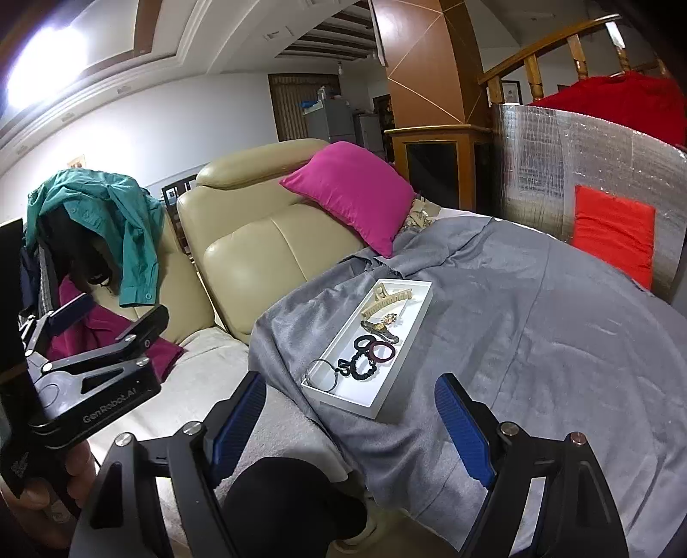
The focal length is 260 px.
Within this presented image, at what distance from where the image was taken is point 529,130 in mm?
748

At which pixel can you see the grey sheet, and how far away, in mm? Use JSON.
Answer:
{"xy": [537, 344], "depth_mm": 435}

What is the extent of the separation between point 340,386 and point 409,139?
111.4cm

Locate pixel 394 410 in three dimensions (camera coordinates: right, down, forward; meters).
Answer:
(0.076, 0.173, 0.399)

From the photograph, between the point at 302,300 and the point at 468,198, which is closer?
the point at 302,300

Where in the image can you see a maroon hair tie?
(382, 352)

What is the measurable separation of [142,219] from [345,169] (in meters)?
0.648

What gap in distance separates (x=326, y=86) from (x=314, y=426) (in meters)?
5.551

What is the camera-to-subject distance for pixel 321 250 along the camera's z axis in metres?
0.762

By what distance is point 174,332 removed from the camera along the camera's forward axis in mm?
637

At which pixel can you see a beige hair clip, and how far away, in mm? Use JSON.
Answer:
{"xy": [387, 301], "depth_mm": 597}

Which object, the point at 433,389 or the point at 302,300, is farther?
the point at 302,300

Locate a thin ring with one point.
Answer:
(321, 374)

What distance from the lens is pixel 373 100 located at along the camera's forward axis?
4461 mm

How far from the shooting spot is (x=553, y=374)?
36.2 centimetres

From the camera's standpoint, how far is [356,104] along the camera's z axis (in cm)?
435.1

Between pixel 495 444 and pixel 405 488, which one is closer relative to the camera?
pixel 495 444

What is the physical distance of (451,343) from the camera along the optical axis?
483mm

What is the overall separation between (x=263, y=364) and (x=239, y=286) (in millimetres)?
237

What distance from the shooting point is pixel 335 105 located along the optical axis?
138.86 inches

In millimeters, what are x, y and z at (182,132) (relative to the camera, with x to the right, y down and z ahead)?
(-2437, -2525, 2723)

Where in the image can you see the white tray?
(369,401)

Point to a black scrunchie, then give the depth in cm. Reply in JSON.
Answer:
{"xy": [361, 372], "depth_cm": 47.5}
